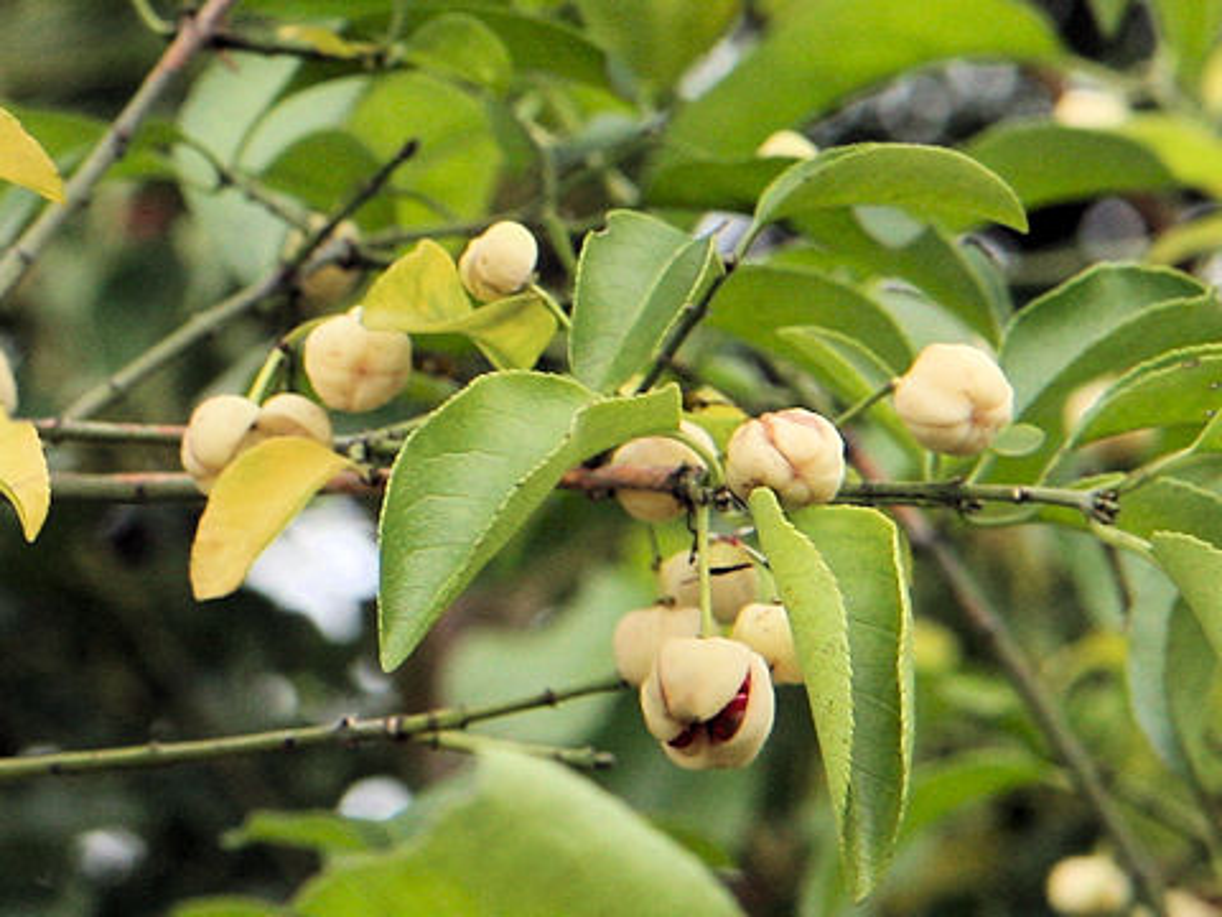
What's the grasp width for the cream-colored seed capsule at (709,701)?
1.0 centimeters, roughly.
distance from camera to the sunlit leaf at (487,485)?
Close to 20.9 centimeters.
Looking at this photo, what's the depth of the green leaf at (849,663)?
Approximately 20.4 centimeters.
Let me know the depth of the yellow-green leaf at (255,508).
Around 22.6 centimeters.
